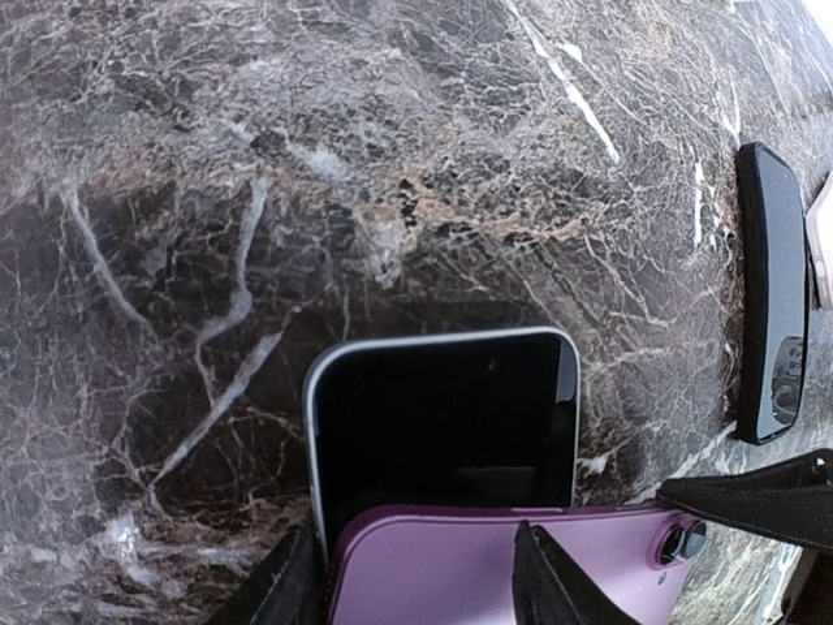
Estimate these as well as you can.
Query: Is the dark slab inside 40 cm of the manipulator's finger tips?
(1) No
(2) Yes
Result: 2
Query: Find: distance between gripper tips and the black phone at x=444, y=416.
(1) 5.8 cm
(2) 3.3 cm
Result: 2
Query: In which direction and by how much should the end effector translate sideways to align with the purple phone at x=444, y=567? Give it in cm.
Result: right 0.6 cm
